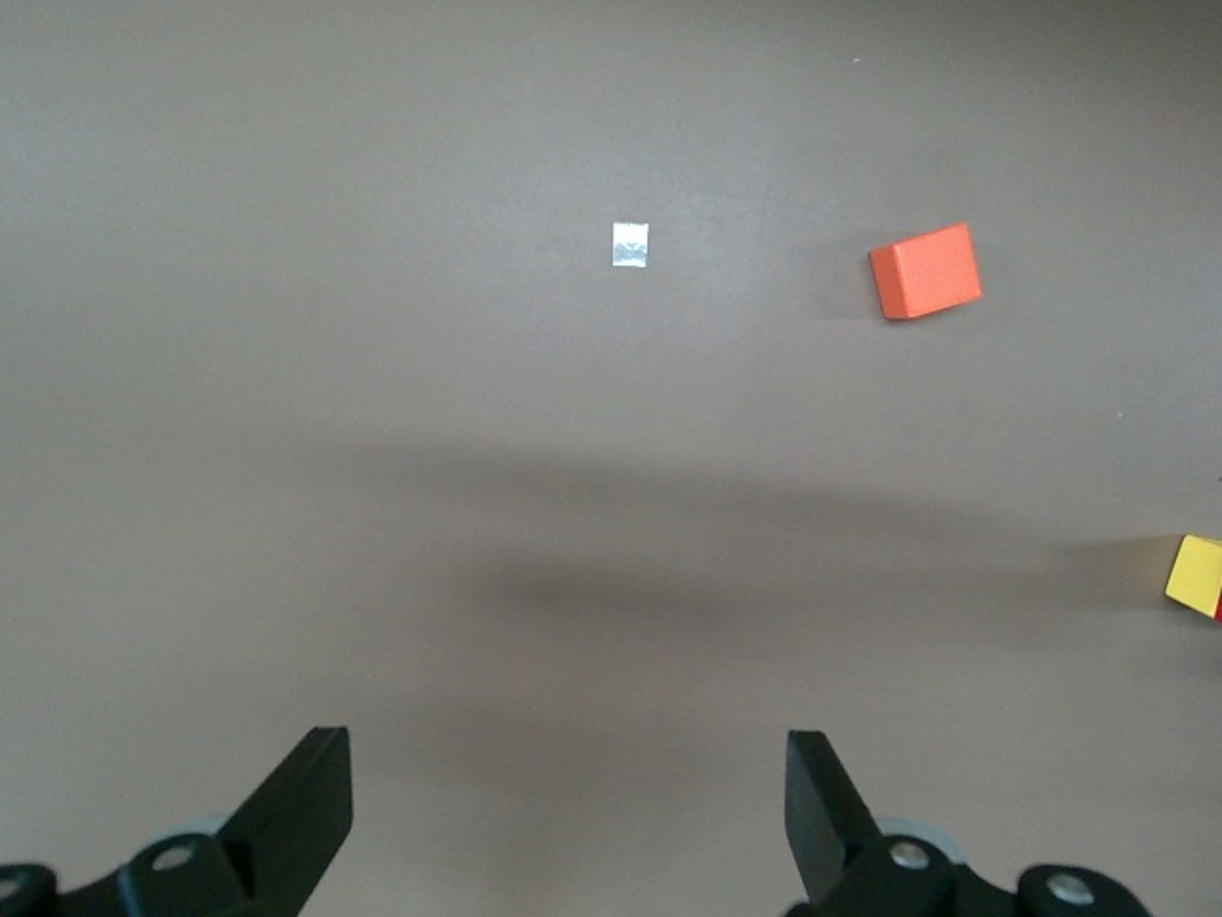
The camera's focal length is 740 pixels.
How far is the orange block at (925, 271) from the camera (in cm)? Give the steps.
True size ~ 4.8 cm
Edge pixels: (916, 237), (937, 310)
Apparent size = sqrt((937 - 916)**2 + (310 - 237)**2) = 76 px
Depth = focal length * true size / apparent size = 740 * 4.8 / 76 = 46.7 cm
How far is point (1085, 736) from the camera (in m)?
0.581
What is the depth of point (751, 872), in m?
0.606
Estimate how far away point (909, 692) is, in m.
0.576
